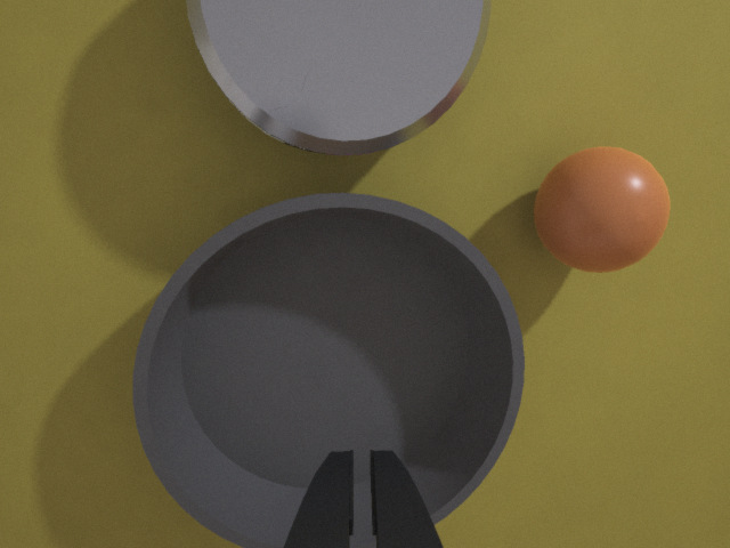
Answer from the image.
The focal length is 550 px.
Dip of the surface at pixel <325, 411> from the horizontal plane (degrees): 0
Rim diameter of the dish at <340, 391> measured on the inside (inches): 4.7
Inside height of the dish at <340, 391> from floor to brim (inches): 1.1
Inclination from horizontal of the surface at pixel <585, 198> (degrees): 48
